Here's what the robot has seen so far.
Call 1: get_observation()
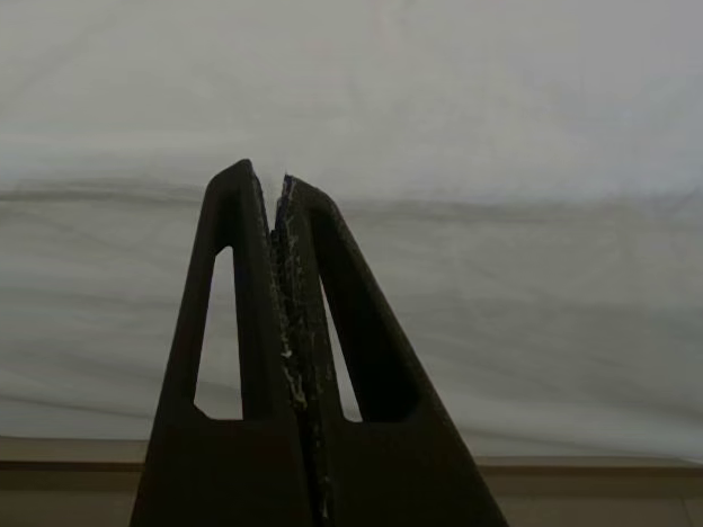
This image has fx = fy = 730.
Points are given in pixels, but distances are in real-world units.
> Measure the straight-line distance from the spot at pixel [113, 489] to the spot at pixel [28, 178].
About 52.8 cm.
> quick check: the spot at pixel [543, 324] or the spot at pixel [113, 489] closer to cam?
The spot at pixel [543, 324], by the look of it.
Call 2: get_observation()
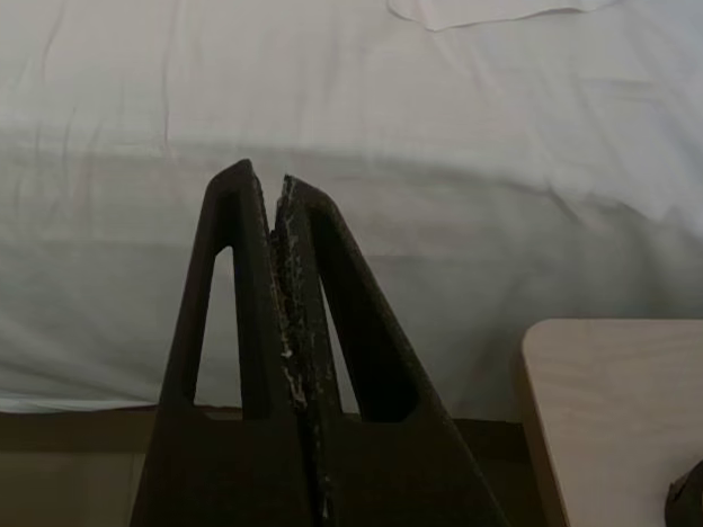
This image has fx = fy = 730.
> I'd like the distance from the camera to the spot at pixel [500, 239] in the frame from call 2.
Estimated at 37.9 cm.
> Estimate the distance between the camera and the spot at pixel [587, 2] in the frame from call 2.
It's about 38.0 cm away.
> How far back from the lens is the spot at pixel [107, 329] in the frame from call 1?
About 35.9 cm.
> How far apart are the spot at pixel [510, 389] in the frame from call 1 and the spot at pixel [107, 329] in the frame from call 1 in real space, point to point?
22.0 cm
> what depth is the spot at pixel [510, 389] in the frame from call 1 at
Looks like 42.4 cm.
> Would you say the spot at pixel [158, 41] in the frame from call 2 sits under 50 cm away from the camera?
yes
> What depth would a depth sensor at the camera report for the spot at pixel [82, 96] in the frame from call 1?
Roughly 30.9 cm.
